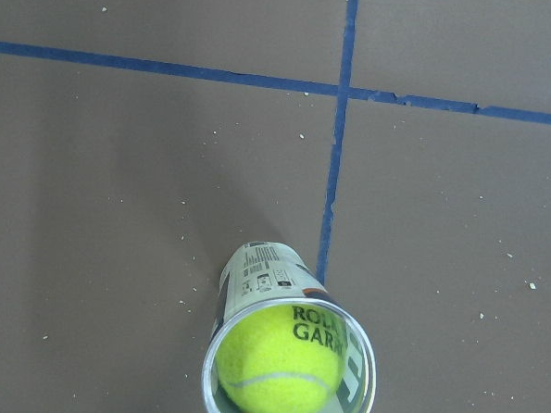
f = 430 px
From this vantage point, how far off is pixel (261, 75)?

~38.0 cm.

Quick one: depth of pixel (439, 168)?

~39.9 cm.

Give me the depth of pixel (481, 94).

~39.8 cm.

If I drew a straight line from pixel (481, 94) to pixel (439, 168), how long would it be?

~7.7 cm.

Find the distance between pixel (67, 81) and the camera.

~36.9 cm.

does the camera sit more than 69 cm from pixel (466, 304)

No.

